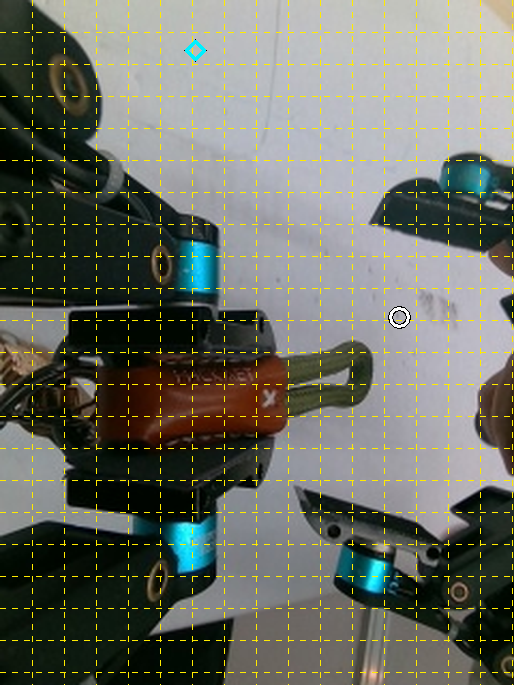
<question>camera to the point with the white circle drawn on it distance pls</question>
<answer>35.0 cm</answer>
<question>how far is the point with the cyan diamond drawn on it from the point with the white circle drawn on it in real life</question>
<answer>22.1 cm</answer>
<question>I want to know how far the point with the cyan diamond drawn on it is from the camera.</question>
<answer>26.3 cm</answer>
